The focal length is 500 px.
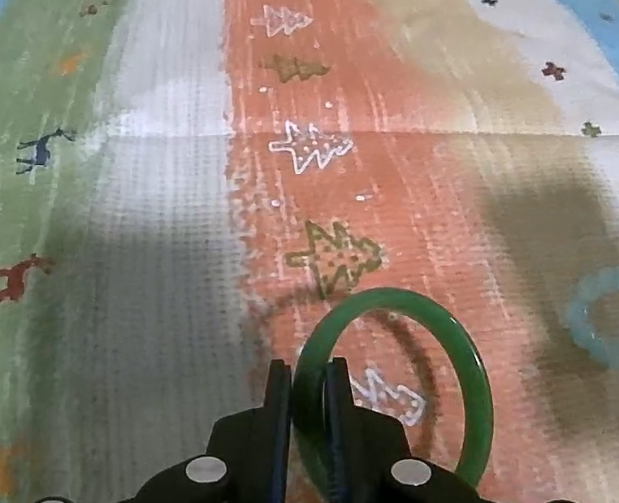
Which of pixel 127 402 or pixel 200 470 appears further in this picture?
pixel 127 402

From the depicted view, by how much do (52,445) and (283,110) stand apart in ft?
0.654

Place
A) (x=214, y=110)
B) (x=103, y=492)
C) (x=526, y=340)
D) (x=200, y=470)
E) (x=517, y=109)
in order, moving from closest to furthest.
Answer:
(x=200, y=470)
(x=103, y=492)
(x=526, y=340)
(x=214, y=110)
(x=517, y=109)

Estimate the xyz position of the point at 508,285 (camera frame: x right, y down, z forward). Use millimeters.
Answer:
(90, 15, 214)

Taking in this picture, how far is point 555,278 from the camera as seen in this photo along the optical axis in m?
0.219

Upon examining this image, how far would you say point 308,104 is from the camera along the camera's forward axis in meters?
0.268

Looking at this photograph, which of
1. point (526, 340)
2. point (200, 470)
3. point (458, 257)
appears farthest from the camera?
point (458, 257)

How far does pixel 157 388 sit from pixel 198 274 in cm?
5.1

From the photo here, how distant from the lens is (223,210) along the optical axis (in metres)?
0.222

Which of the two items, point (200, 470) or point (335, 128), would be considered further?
point (335, 128)

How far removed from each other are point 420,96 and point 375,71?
0.108 feet

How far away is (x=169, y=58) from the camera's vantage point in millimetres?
283

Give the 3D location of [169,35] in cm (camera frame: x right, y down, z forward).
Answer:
(-9.2, -14.2, 29.8)

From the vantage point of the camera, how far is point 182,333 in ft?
0.611

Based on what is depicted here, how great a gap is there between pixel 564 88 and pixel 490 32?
0.247 feet

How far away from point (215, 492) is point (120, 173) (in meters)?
0.190

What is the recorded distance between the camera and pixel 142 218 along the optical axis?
0.704 feet

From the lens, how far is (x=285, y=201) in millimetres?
228

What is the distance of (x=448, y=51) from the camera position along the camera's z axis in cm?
31.9

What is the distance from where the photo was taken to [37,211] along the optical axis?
21.1 centimetres

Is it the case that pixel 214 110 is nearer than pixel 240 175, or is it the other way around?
pixel 240 175

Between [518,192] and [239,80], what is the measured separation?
0.553 ft

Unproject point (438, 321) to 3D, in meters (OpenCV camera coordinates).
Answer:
(0.039, 0.021, 0.145)
